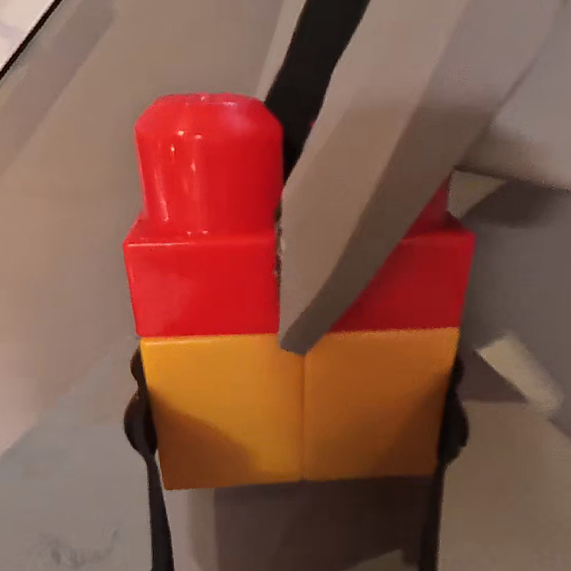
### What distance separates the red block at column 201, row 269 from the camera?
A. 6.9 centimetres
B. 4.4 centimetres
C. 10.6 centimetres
C.

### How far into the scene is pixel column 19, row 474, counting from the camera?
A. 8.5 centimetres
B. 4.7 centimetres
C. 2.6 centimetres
A.

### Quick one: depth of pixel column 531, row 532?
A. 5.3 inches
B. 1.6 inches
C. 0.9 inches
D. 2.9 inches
D.

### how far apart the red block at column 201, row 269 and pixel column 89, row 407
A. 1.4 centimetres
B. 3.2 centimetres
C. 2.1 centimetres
B.

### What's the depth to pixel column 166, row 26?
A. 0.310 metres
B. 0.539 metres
A.

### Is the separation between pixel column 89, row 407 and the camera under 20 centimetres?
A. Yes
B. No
A.

